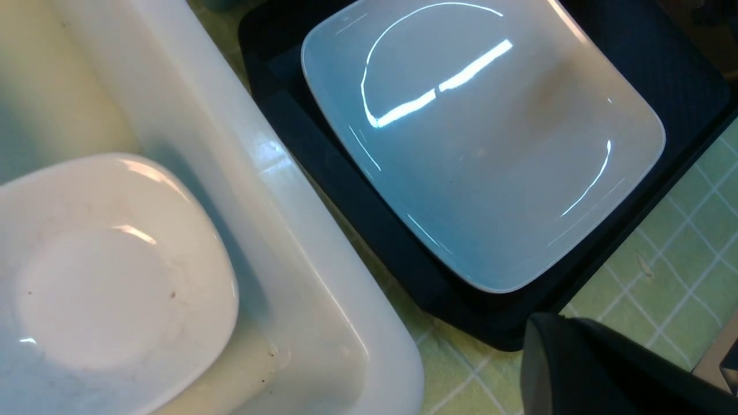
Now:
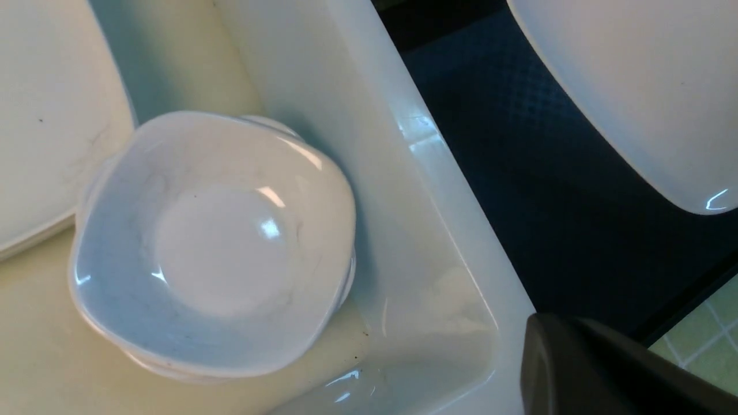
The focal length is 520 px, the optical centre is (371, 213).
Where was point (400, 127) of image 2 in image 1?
[249, 154]
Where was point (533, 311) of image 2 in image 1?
[402, 324]
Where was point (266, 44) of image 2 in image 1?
[115, 71]
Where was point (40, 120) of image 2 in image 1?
out of view
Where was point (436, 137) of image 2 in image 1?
[285, 161]
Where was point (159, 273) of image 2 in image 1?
[29, 338]
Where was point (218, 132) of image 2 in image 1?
[68, 177]
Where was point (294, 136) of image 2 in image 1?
[151, 165]
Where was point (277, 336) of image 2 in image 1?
[162, 382]
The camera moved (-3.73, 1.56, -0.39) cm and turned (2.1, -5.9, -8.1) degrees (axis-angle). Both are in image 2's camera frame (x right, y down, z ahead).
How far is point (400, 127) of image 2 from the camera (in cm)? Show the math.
Same point in image 1: (249, 154)
Lens distortion: small
With the camera's turn undone = (249, 154) rotated by (-2.1, 5.9, 8.1) degrees = (312, 162)
Shift in x = 312 − 400 = -88 px
Pixels from centre = 312 − 371 = -59 px
Depth = (focal length × move right − pixels from centre × move ahead) ÷ shift = (520 × (-3.73) − (-59) × (-0.39)) ÷ (-88) = (-1939.6 − 23.01) ÷ (-88) = -1962.61 ÷ (-88) = 22.3 cm
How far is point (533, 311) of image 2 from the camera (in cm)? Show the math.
Same point in image 1: (402, 324)
Lens distortion: small
With the camera's turn undone = (402, 324) rotated by (-2.1, 5.9, 8.1) degrees = (439, 352)
Shift in x = 439 − 533 = -94 px
Pixels from centre = 439 − 371 = 68 px
Depth = (focal length × move right − pixels from centre × move ahead) ÷ shift = (520 × (-3.73) − 68 × (-0.39)) ÷ (-94) = (-1939.6 − (-26.52)) ÷ (-94) = -1913.08 ÷ (-94) = 20.4 cm
